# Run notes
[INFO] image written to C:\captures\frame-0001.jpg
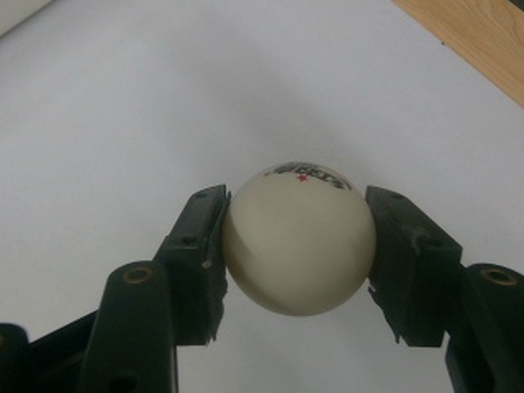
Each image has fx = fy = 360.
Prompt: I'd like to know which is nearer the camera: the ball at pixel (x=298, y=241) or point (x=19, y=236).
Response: the ball at pixel (x=298, y=241)

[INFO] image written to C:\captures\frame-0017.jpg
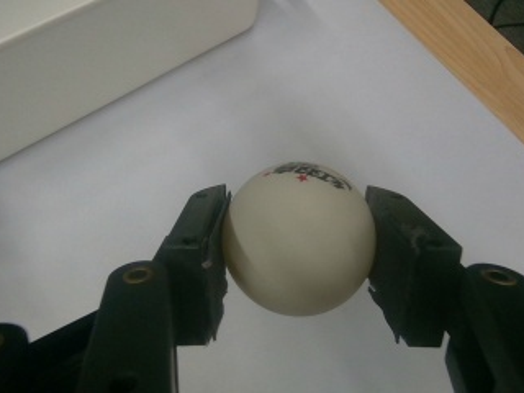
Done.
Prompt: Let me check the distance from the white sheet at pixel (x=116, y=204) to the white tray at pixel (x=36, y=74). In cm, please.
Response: 9.5 cm

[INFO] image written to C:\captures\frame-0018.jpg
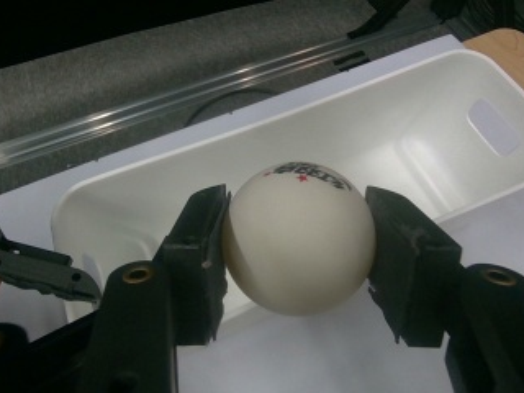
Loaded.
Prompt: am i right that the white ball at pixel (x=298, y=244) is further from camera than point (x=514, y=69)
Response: nope

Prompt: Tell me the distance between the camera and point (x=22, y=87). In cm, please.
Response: 122.2 cm

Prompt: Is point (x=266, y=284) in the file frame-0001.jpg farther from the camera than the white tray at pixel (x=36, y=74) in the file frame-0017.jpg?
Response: nope

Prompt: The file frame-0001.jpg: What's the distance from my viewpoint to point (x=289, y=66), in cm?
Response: 25.6 cm

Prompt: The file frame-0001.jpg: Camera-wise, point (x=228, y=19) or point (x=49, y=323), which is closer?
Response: point (x=49, y=323)

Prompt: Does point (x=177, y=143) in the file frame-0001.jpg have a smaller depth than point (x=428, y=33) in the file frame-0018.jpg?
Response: yep

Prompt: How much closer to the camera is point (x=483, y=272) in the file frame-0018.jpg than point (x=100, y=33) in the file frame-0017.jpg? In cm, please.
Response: 14.5 cm

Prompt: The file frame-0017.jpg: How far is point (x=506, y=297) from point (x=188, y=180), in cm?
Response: 22.6 cm

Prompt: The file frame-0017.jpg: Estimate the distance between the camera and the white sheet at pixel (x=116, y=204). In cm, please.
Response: 25.4 cm

